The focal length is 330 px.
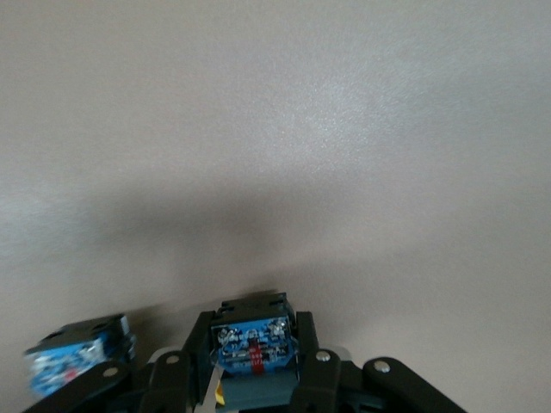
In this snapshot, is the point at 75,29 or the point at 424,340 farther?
the point at 424,340

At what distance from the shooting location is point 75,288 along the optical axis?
0.169 meters

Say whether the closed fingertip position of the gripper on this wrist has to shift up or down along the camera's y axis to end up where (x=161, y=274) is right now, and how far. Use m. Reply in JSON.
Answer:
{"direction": "up", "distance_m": 0.026}

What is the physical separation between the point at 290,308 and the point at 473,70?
146 mm

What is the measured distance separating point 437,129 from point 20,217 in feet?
0.693

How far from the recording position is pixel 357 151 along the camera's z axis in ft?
0.536

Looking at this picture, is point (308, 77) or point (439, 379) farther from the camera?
point (439, 379)

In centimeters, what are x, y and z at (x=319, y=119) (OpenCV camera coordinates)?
(2.0, -4.3, 16.1)

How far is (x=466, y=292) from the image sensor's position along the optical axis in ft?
0.568

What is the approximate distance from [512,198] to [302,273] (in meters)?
0.113

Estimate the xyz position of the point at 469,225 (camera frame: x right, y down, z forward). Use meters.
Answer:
(0.098, 0.009, 0.169)

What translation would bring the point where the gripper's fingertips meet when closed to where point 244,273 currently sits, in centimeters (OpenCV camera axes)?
(-0.6, -2.7, 0.6)

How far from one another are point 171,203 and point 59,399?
91 millimetres

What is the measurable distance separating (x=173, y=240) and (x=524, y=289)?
18.4 centimetres

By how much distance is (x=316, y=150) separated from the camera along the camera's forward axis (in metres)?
0.163

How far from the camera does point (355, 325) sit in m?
0.174

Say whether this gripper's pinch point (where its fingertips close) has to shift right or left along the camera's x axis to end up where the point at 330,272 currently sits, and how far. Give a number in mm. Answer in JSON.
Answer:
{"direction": "right", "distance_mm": 38}

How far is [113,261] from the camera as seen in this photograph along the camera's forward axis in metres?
0.167

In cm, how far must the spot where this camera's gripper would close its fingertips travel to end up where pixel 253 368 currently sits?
2.2

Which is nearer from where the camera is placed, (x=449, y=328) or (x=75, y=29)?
(x=75, y=29)

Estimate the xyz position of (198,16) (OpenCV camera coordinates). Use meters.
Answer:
(-0.037, -0.089, 0.154)

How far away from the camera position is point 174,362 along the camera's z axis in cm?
11.4

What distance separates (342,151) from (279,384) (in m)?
0.109

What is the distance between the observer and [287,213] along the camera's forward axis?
0.166 meters

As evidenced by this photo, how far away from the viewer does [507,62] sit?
0.160 m
